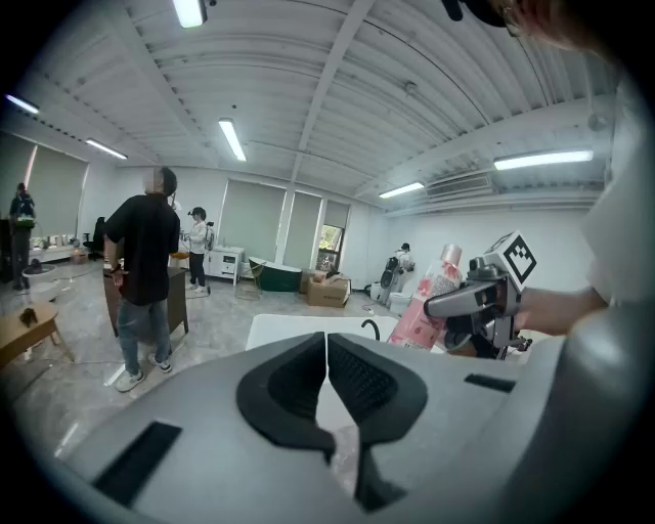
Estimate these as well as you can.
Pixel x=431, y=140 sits 62.4 inches from the camera.
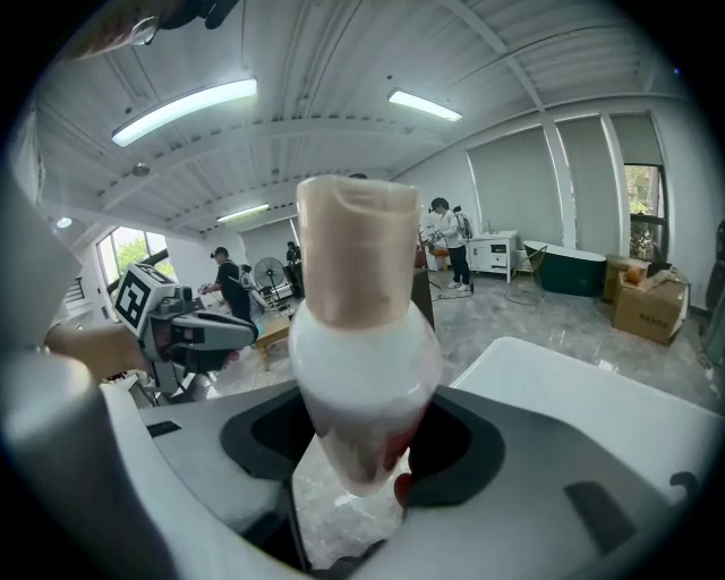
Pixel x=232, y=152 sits 61.5 inches from the camera.
